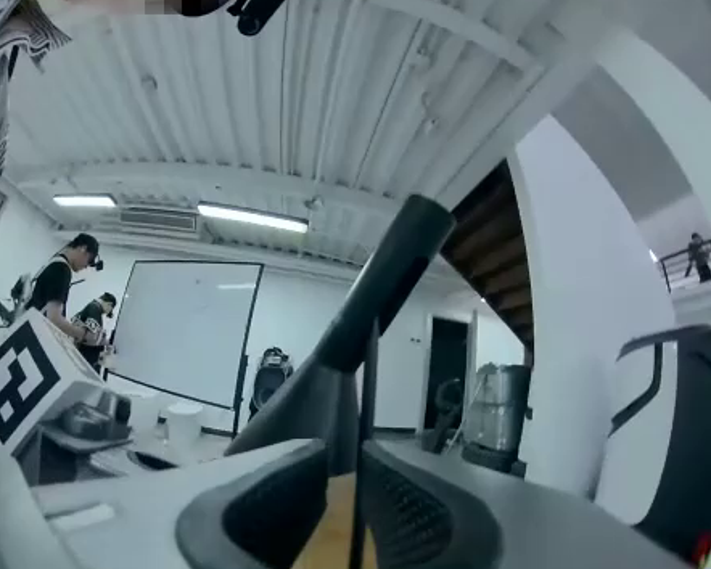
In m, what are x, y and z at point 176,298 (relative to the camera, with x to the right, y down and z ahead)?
(-1.278, 0.063, 1.496)

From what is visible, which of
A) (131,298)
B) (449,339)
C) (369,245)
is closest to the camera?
(131,298)

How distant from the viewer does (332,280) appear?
4.16 metres

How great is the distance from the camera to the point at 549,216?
130.0cm

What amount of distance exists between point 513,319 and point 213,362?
11.093 ft

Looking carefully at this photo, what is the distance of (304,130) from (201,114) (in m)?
0.93

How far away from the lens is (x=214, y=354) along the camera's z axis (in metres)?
1.34

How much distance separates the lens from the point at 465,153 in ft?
5.58

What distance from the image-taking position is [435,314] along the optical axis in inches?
176.60

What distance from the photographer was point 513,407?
1975 mm

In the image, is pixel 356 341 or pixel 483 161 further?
pixel 483 161

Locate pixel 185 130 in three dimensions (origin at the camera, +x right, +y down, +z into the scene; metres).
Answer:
(-1.571, -1.519, 1.875)

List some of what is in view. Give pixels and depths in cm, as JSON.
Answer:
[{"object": "stem", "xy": [369, 380], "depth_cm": 17.7}]

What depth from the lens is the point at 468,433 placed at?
2.38 m

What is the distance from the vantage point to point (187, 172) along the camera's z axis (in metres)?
2.25

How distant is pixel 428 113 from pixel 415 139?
267 mm

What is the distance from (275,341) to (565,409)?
140.83 inches

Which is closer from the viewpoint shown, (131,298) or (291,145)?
(131,298)
